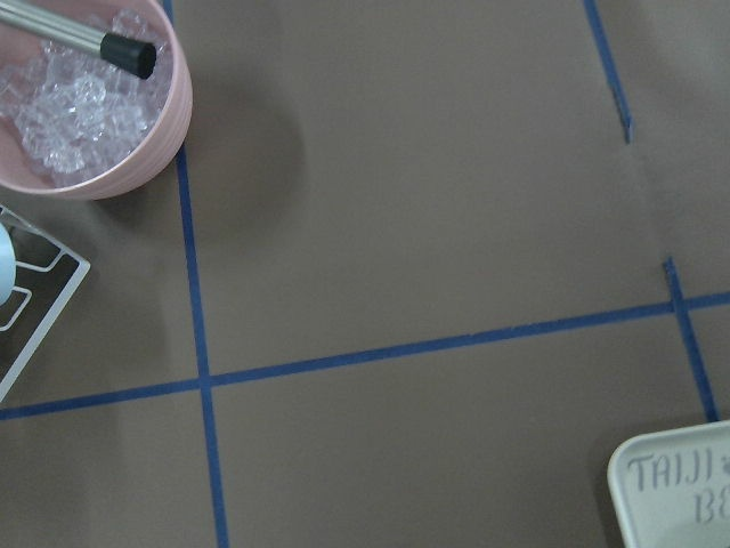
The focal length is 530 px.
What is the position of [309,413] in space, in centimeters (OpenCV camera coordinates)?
(-4.7, 11.4, 44.3)

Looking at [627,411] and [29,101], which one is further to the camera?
[29,101]

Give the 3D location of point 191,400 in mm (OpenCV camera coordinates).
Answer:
(-150, 106, 457)

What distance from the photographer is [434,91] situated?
478 mm

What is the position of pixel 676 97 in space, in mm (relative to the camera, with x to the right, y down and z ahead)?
(266, -153, 451)

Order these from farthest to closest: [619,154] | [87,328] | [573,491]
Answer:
[87,328] > [619,154] > [573,491]

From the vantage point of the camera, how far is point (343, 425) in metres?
0.438

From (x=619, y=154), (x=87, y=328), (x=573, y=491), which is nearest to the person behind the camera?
(x=573, y=491)

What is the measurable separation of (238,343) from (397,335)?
0.452 ft

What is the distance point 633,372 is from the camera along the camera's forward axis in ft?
1.372

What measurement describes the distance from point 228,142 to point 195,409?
0.797ft

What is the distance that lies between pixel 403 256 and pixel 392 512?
0.208m

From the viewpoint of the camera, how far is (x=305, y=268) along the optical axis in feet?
1.524

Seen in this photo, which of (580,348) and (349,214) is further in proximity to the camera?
(349,214)

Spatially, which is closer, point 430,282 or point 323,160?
point 430,282

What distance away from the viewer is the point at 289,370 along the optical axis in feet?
1.480

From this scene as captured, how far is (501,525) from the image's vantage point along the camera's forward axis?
41.1 centimetres

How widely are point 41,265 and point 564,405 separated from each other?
0.468m

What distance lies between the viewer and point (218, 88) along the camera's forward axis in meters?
0.505

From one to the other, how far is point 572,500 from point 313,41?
45.6cm

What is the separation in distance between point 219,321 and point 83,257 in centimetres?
14.7

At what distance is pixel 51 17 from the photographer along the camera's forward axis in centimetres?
36.5

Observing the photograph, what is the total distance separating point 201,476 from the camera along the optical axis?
44.5cm
